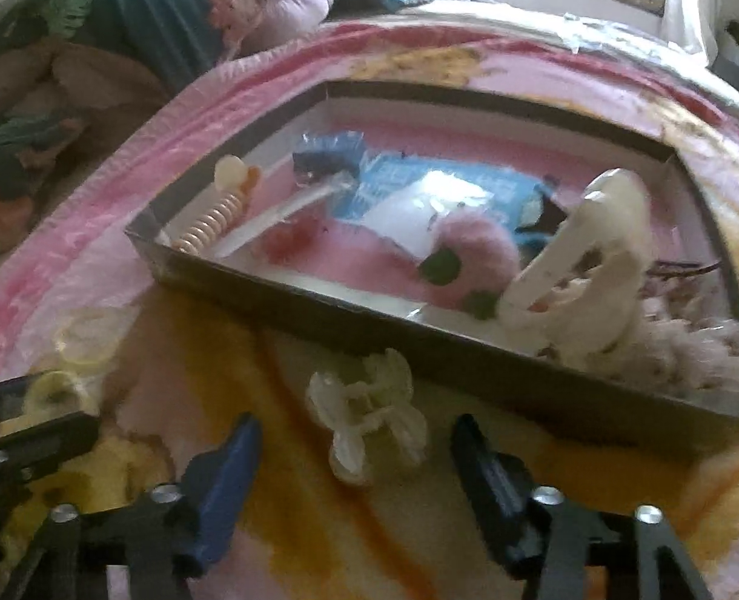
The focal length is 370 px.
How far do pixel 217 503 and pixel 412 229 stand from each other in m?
0.142

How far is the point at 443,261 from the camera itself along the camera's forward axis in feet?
0.467

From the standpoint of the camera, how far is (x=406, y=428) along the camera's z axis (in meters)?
0.105

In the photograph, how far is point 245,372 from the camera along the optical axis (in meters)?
0.147

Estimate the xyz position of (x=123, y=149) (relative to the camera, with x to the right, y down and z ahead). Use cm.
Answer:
(-29.3, -19.0, 35.2)

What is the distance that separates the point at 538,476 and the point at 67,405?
0.190m

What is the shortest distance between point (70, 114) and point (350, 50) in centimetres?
43.3

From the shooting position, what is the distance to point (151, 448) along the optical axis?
0.124 m

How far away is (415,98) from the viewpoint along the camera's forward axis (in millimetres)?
272

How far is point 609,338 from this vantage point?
0.099 meters

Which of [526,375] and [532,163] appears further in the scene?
[532,163]

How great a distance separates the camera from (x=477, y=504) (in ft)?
0.275

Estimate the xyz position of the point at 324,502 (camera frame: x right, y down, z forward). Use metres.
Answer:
(-0.015, 0.067, 0.109)

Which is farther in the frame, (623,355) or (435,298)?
(435,298)

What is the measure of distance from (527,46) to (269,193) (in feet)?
1.725

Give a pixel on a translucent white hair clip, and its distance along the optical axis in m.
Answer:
(369,415), 0.109 m

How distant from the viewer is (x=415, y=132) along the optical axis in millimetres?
271

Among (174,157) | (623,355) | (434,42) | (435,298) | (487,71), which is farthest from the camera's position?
(434,42)

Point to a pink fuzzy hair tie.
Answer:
(472,255)
